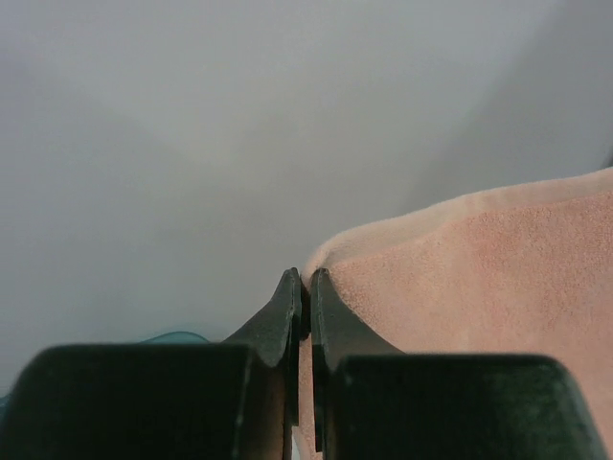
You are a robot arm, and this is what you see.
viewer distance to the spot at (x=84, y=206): 438 mm
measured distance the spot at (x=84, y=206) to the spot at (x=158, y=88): 170 mm
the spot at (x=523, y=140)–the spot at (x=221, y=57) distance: 512 mm
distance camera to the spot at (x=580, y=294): 194 mm
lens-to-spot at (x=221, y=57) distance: 384 mm
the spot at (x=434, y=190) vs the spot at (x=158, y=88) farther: the spot at (x=434, y=190)
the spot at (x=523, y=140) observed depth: 628 mm
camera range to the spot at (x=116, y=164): 418 mm
